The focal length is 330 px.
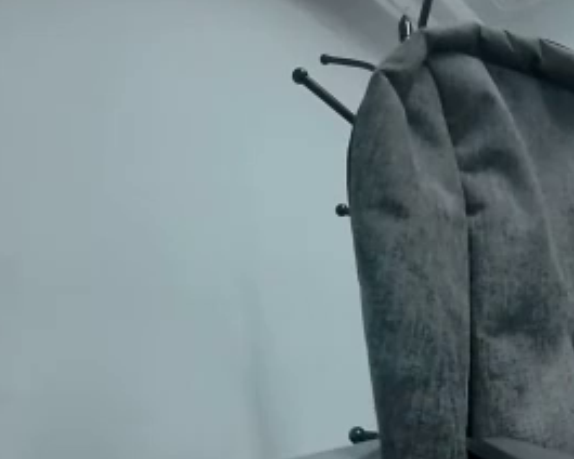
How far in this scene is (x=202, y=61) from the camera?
1.203m

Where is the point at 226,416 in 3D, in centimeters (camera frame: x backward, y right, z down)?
(-90.4, -20.7, 51.8)

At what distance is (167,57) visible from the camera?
1141 mm

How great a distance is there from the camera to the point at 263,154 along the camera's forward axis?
48.48 inches

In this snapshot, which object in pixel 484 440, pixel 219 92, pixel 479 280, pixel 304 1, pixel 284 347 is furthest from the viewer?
pixel 304 1

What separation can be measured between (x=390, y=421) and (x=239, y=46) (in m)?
1.446

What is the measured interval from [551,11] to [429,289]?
7.697 feet

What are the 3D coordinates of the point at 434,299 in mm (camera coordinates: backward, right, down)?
(-89, 43, 21)

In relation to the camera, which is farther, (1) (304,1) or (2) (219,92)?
(1) (304,1)

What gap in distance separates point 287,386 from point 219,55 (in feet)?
3.849

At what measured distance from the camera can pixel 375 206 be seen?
10.7 centimetres

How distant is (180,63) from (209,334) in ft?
2.880

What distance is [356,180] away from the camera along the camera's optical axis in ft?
0.376

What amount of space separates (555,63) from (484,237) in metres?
0.126

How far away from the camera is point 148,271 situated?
3.114ft

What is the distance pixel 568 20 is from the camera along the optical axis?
1.269 metres

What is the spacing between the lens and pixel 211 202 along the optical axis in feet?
3.587

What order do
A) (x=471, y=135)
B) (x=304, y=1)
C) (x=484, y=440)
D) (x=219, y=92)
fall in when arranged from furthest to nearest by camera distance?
(x=304, y=1) > (x=219, y=92) > (x=471, y=135) > (x=484, y=440)

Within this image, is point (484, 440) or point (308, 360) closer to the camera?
point (484, 440)

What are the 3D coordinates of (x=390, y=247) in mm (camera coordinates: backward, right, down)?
(-99, 32, 5)

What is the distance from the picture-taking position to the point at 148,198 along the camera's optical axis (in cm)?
100.8

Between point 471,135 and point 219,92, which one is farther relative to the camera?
point 219,92

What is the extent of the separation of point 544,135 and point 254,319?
39.08 inches
